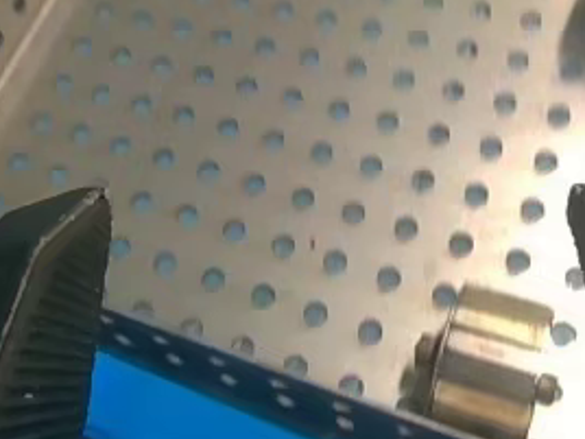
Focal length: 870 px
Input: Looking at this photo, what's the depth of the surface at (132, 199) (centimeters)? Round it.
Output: 24 cm
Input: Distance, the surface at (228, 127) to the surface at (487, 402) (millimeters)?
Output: 108 mm
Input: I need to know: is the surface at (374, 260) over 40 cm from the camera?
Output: no
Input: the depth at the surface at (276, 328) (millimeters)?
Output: 218 mm
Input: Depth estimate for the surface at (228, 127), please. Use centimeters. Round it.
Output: 25 cm
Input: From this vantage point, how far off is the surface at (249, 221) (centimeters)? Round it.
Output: 23 cm
